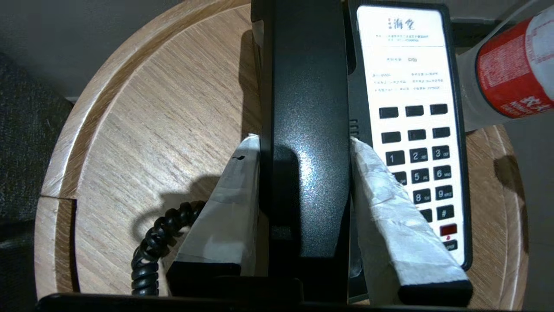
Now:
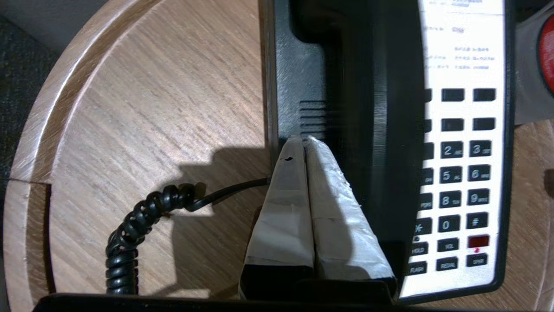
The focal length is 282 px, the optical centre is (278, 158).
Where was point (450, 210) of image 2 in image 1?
[423, 205]
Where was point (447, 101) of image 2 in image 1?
[411, 116]
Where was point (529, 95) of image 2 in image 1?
[475, 108]
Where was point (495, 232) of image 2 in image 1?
[461, 220]
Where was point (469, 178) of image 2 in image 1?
[435, 177]
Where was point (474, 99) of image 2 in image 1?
[431, 112]
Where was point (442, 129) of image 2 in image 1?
[409, 139]
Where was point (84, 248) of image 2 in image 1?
[107, 257]
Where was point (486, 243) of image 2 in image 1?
[455, 231]
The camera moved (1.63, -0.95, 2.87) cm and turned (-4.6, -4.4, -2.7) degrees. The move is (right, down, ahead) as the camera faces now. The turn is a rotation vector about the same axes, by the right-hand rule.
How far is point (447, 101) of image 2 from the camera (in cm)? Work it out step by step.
Match in image 1: (411, 116)
Lens distortion: small
Without the rotation = (411, 116) rotated by (4.6, 4.4, 2.7) degrees = (443, 98)
Parallax in x = 443 − 447 = -4 px, too small to triangulate
Depth ≈ 16.8 cm
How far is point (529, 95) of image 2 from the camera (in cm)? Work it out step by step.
Match in image 1: (475, 108)
Lens distortion: small
Without the rotation = (475, 108) rotated by (4.6, 4.4, 2.7) degrees = (516, 91)
Parallax in x = 516 − 529 = -13 px
Pixels from centre = 516 − 278 = 238 px
Depth = (focal length × move right − pixels from centre × move ahead) ÷ parallax = (282 × 1.63 − 238 × 2.87) ÷ (-13) = (459.66 − 683.06) ÷ (-13) = -223.4 ÷ (-13) = 17.2 cm
